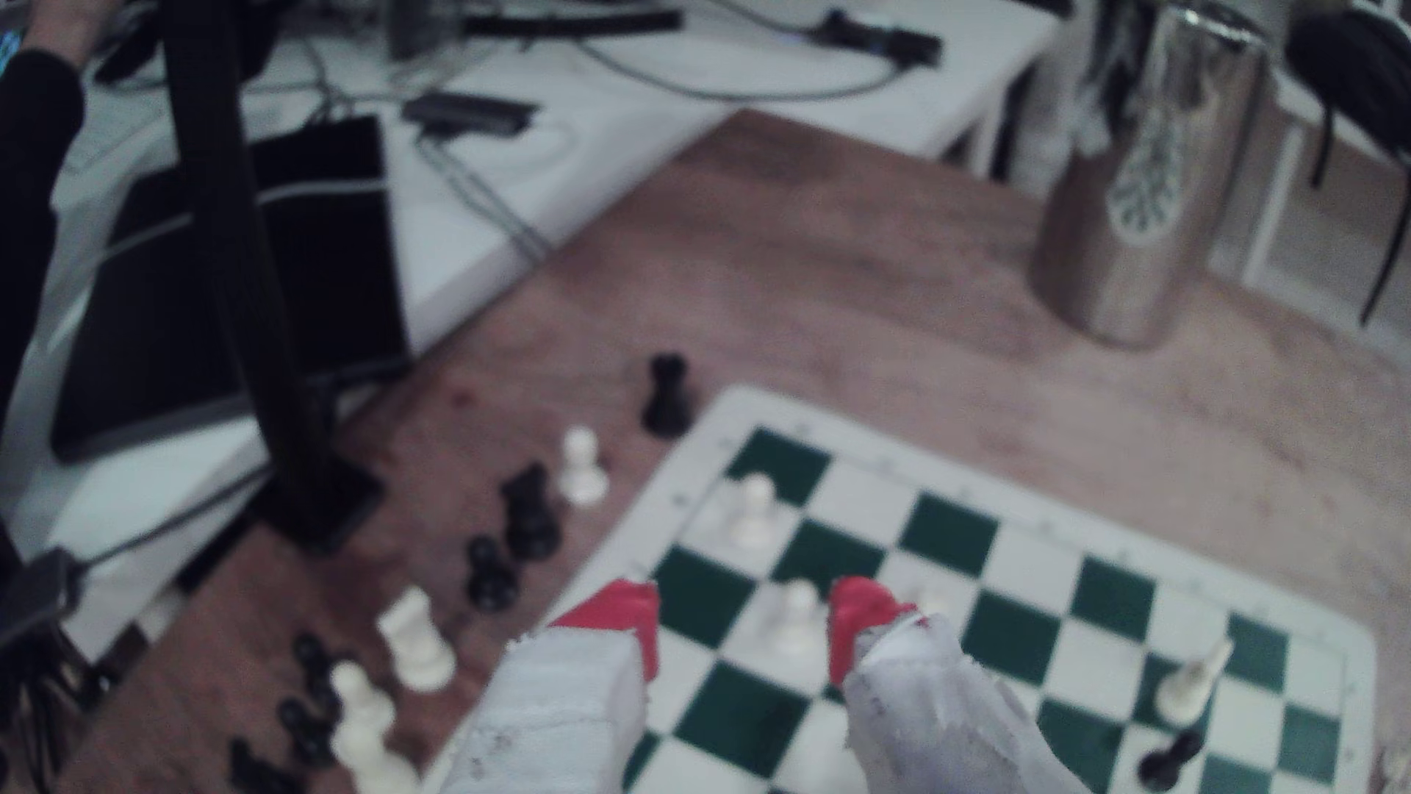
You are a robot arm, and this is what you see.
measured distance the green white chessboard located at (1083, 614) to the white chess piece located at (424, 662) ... 22.4 centimeters
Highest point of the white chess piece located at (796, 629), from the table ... 1.9 centimeters
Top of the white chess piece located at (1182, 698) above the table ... 3.1 centimeters
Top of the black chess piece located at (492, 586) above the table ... 1.9 centimeters
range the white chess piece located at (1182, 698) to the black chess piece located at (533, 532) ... 22.9 centimeters
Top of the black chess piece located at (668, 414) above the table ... 2.6 centimeters
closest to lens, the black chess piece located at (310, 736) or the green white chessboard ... The black chess piece
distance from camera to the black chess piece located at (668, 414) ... 33.4 centimeters
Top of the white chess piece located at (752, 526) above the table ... 1.6 centimeters
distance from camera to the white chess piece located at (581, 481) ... 31.6 centimeters
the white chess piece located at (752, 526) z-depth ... 30.7 centimeters
